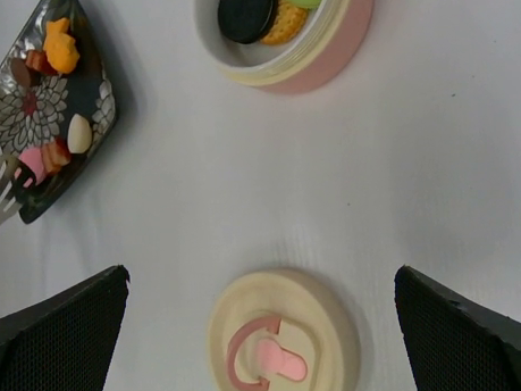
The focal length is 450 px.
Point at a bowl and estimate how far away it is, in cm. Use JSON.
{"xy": [297, 66], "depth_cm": 26.6}
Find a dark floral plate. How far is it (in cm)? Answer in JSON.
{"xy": [31, 116], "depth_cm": 49.5}
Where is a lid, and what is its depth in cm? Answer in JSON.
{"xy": [283, 338], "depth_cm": 30.0}
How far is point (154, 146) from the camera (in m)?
0.396
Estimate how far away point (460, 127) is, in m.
0.255
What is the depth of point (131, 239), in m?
0.413
